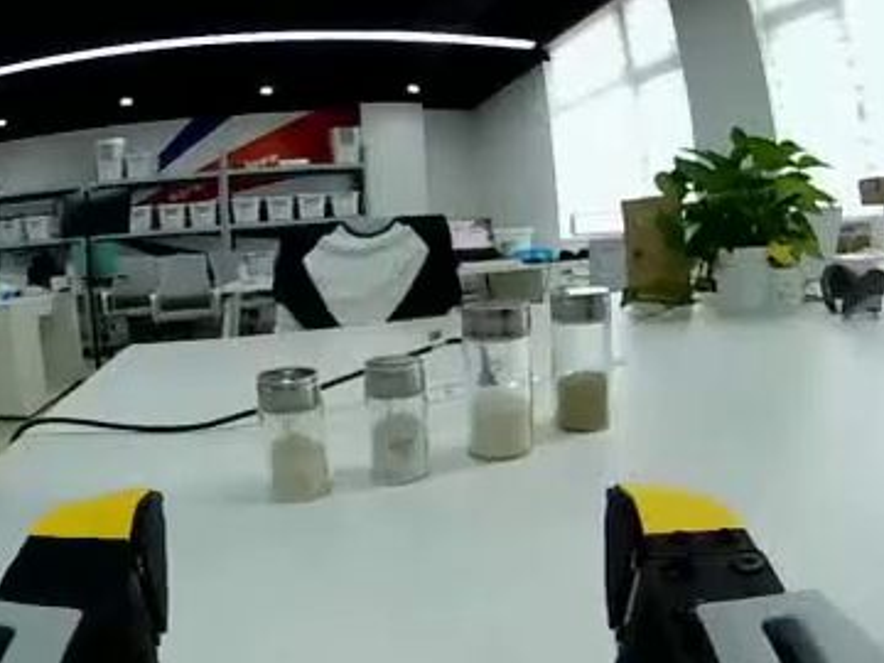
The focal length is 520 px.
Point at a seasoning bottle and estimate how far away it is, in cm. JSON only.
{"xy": [288, 389], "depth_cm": 32.9}
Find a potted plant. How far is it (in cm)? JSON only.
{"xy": [747, 200], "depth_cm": 80.5}
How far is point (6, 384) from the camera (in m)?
2.517
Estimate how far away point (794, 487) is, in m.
0.242
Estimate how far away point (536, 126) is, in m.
4.597
